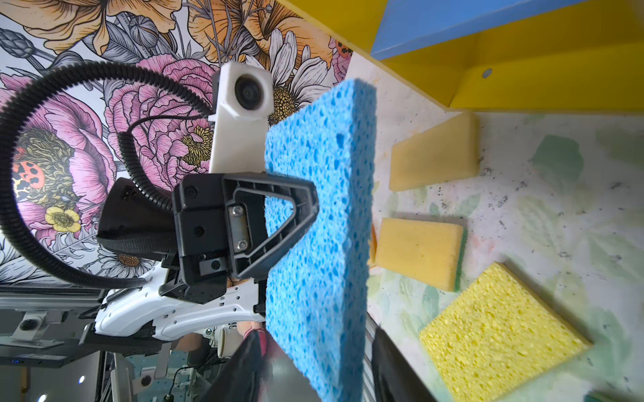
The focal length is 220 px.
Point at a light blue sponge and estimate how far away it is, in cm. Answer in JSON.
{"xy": [320, 145], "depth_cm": 9.6}
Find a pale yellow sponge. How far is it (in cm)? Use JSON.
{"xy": [497, 338], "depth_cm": 20.3}
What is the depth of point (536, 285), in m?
0.197
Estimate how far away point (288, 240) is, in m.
0.112
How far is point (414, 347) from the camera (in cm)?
28.9
